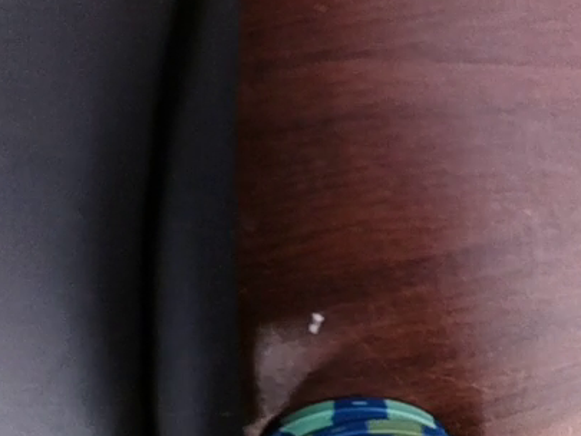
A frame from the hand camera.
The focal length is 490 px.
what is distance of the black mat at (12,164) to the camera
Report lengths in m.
Close to 0.058 metres.

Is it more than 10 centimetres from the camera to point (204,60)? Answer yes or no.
no

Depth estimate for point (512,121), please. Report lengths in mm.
Its depth is about 60 millimetres.

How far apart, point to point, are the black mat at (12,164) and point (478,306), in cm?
That's roughly 7.3 centimetres.

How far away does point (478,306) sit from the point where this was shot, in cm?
I'd say 7.3 centimetres.

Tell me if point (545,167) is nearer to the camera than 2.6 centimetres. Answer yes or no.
no

